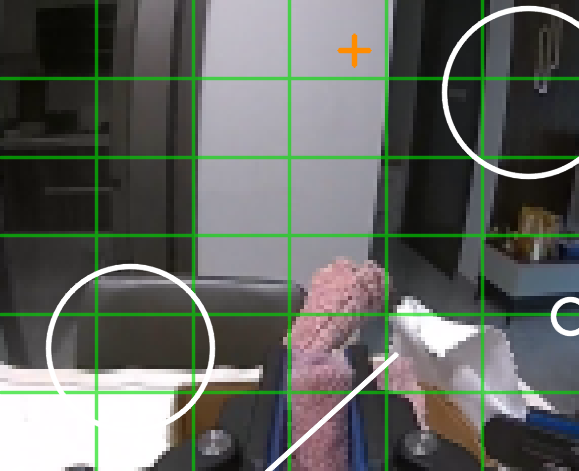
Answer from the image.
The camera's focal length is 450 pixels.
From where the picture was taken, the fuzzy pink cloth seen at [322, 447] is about ten centimetres away.
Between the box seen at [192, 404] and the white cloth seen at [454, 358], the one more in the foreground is the white cloth.
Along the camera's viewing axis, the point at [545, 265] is two hundred sixteen centimetres out.
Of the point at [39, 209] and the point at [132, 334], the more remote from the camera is the point at [39, 209].
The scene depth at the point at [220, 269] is one hundred forty-six centimetres.
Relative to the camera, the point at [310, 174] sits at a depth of one hundred forty-two centimetres.
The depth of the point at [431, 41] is three hundred twelve centimetres.
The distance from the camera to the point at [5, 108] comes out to three hundred five centimetres.
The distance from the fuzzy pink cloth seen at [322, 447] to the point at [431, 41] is three hundred fifty-seven centimetres.
